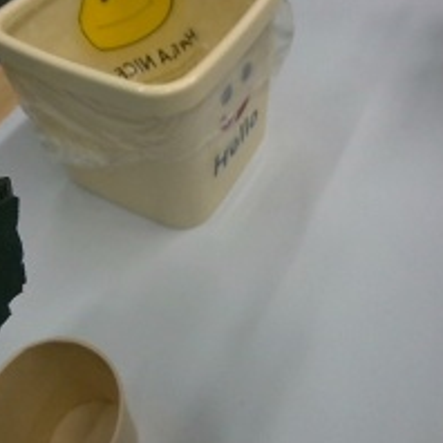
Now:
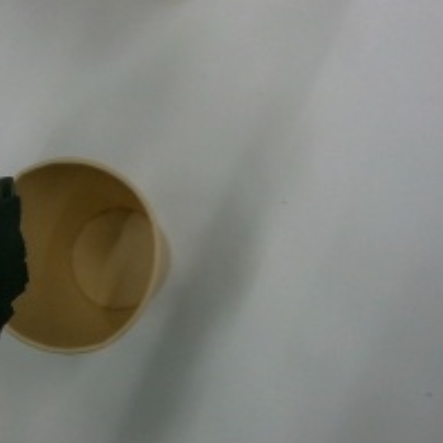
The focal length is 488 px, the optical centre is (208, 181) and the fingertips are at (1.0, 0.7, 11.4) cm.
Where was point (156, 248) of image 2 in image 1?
[123, 419]
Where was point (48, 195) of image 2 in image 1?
[38, 380]
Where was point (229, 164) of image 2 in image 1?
[203, 368]
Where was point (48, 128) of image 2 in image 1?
[51, 328]
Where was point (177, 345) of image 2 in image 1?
out of view
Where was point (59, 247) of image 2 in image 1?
[40, 430]
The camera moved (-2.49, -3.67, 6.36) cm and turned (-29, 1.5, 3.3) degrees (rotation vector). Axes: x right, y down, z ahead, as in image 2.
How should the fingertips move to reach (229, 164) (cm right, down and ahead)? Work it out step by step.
In image 1: (203, 368)
Lens distortion: small
Corrected for the turn = (203, 368) rotated by (29, -1.5, -3.3) degrees = (194, 113)
Shift in y = 113 - 164 = -51 px
Pixels from centre = 113 - 181 = -68 px
Depth = (focal length * move down - pixels from centre * move ahead) / shift = (488 * (-3.67) - (-68) * 6.36) / (-51) = (-1790.96 - (-432.48)) / (-51) = -1358.48 / (-51) = 26.6 cm
Right of the camera = (x - centre x) * depth / focal length = (229 - 208) * 26.6 / 488 = 1.1 cm
Down from the camera = (y - centre y) * depth / focal length = (164 - 181) * 26.6 / 488 = -0.9 cm
From the fingertips = (right, down, depth) - fingertips = (1.1, -0.9, 26.6) - (1.0, 0.7, 11.4) = (0.1, -1.6, 15.2) cm
Between the fingers? no
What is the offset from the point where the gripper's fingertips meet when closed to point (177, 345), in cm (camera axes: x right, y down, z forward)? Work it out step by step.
In image 1: out of view, so can't triangulate
Depth by eye: about 25.8 cm
Right of the camera = (x - centre x) * depth / focal length = (177 - 208) * 25.8 / 488 = -1.6 cm
Down from the camera = (y - centre y) * depth / focal length = (345 - 181) * 25.8 / 488 = 8.7 cm
From the fingertips = (right, down, depth) - fingertips = (-1.6, 8.7, 25.8) - (1.0, 0.7, 11.4) = (-2.6, 8.0, 14.4) cm
Between the fingers? no
